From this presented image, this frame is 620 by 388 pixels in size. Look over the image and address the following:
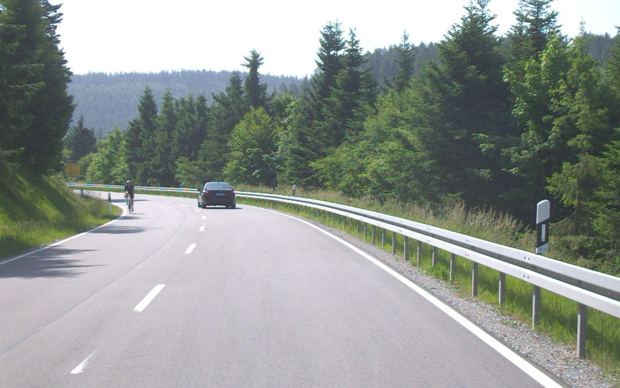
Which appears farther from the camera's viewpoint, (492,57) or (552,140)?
(492,57)

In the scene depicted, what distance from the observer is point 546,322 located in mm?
13349

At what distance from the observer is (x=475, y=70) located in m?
51.2

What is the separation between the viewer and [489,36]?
171 ft

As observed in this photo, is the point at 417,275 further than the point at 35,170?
No

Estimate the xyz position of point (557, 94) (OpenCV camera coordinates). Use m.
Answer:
(9.49, -3.80, 49.46)

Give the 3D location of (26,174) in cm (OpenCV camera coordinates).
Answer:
(-1172, -79, 5330)

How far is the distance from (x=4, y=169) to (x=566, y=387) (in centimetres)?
4037

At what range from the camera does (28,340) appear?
40.8ft

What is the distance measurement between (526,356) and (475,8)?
42.3m

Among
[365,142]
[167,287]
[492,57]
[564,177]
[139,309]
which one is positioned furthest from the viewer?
[365,142]

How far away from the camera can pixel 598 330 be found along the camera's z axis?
12.1m

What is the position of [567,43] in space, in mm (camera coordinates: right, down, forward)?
(9952, -5746, 49774)

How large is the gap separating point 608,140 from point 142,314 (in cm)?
3609

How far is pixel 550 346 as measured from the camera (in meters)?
12.3

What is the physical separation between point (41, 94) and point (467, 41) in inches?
673

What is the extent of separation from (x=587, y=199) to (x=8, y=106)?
21.5 meters

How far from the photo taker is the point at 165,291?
1771 cm

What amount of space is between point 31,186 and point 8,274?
96.2ft

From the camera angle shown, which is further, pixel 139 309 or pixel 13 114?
pixel 13 114

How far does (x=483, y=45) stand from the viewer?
51493 mm

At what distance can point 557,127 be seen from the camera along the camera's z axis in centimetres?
4907

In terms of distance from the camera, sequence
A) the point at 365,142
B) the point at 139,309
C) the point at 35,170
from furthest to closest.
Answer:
the point at 365,142
the point at 35,170
the point at 139,309
